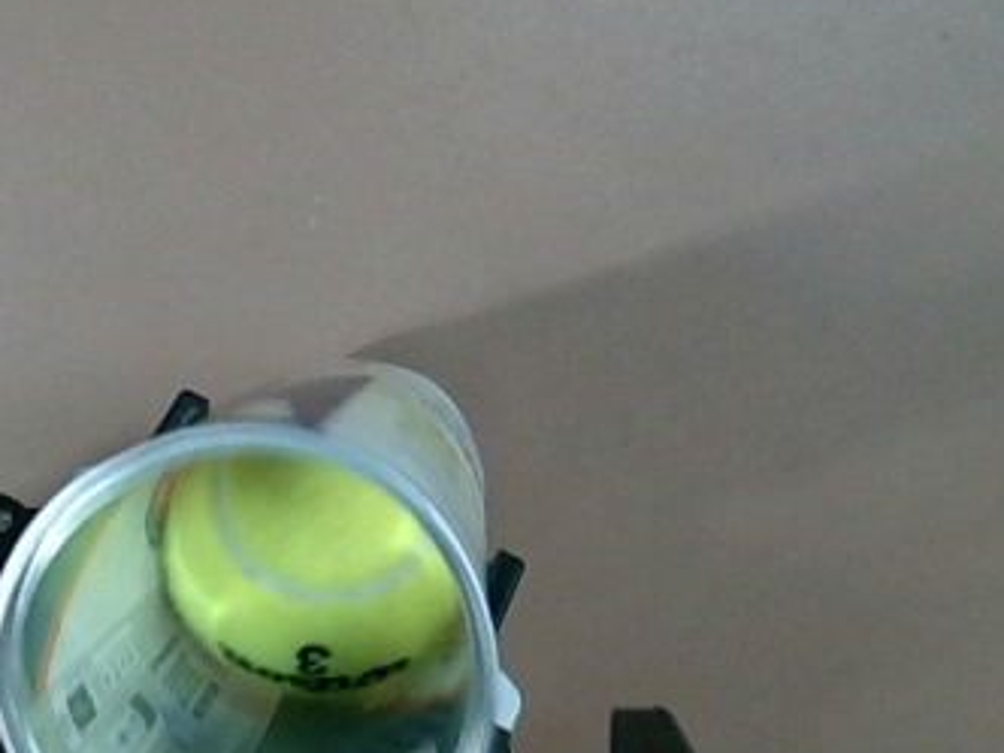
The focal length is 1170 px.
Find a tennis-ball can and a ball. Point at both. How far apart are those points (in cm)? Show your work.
Tennis-ball can: at (240, 651), depth ~ 20.9 cm
Ball: at (309, 576), depth ~ 21.2 cm
Difference across the image ~ 1.8 cm
Depth difference = 21.2 - 20.9 = 0.3 cm
Total distance = sqrt(difference across the image**2 + depth difference**2) = sqrt(1.8**2 + 0.3**2) = 1.8 cm
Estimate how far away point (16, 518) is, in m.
0.252
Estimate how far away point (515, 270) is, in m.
0.367
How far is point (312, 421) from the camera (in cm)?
18.1
